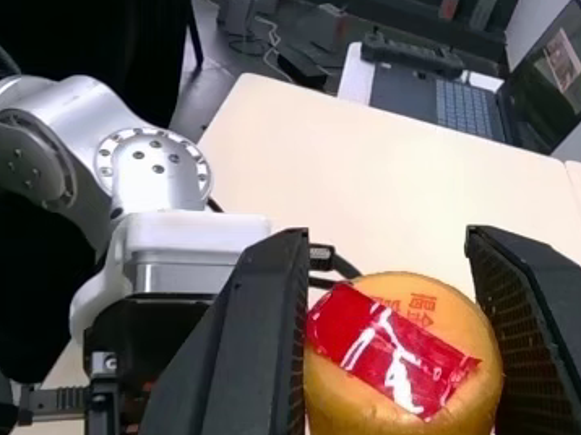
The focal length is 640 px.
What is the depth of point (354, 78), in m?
1.027
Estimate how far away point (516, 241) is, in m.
0.091
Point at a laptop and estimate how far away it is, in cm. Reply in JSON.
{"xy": [568, 72], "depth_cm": 98.6}
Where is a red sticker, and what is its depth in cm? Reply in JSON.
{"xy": [385, 349], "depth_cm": 8.0}
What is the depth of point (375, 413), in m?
0.076
